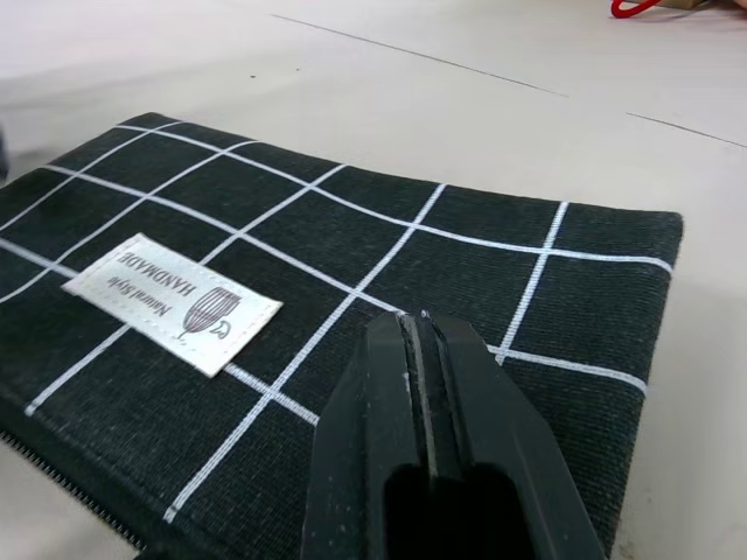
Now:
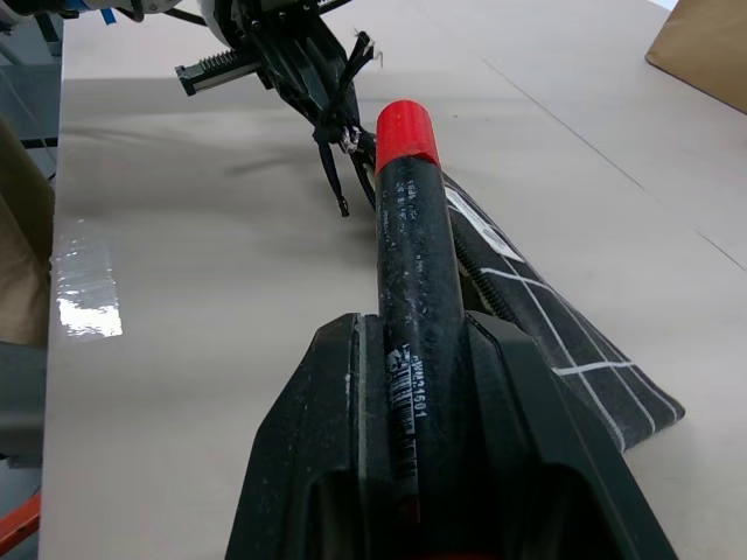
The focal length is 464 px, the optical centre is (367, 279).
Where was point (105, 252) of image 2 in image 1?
out of view
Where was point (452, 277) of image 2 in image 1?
on the gripper
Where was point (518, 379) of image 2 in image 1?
on the gripper
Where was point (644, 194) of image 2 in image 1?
[550, 98]
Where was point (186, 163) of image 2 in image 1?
out of view
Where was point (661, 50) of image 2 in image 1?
out of view
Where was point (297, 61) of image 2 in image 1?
out of view
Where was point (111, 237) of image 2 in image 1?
out of view
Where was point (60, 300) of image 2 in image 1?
out of view
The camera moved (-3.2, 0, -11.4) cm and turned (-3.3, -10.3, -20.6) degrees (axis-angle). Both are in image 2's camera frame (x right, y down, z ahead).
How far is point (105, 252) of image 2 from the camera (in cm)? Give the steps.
In image 1: out of view, so can't triangulate
Depth ≈ 24.3 cm
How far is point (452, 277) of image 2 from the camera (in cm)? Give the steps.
In image 1: it moves with the camera, so can't triangulate
Depth ≈ 9.2 cm
